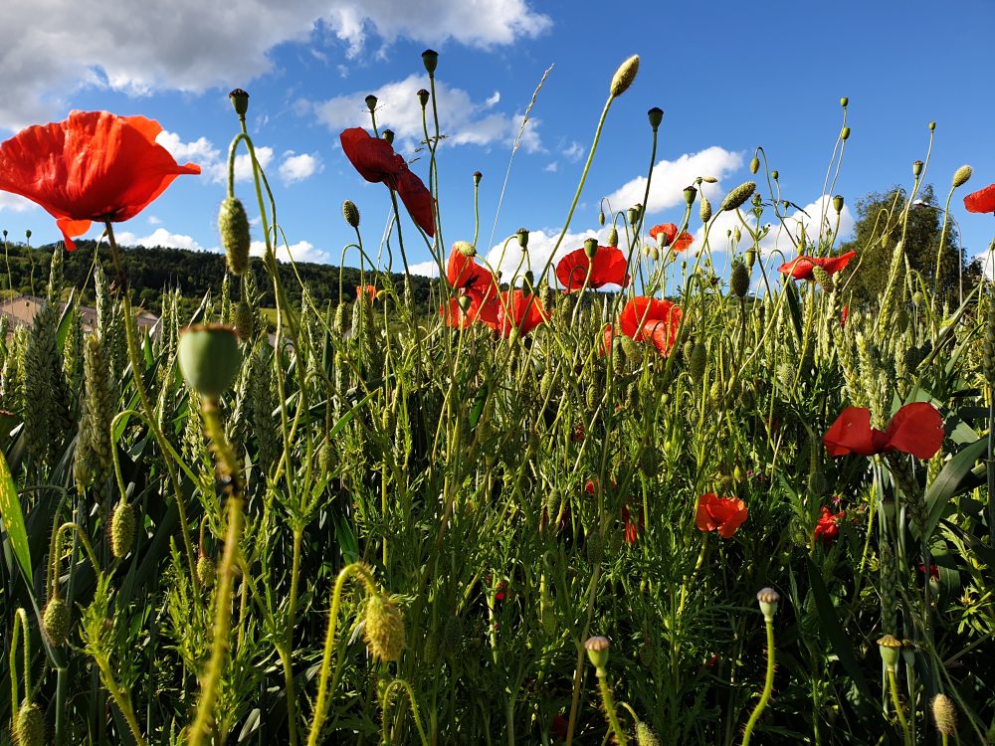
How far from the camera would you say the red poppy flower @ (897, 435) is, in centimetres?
about 49.0cm
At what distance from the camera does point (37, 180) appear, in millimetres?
about 435mm
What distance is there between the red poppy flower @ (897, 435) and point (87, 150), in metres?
about 0.438m
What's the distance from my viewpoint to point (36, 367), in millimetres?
about 467mm
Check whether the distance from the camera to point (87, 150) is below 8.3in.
no
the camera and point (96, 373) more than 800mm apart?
no
